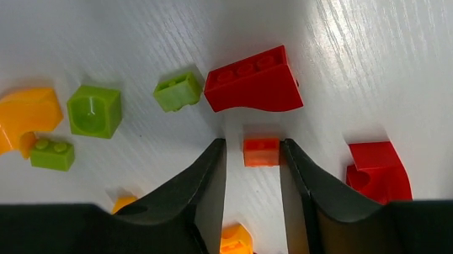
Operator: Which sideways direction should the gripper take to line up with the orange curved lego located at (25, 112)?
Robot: Left
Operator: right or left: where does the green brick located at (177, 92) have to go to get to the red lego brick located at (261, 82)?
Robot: Right
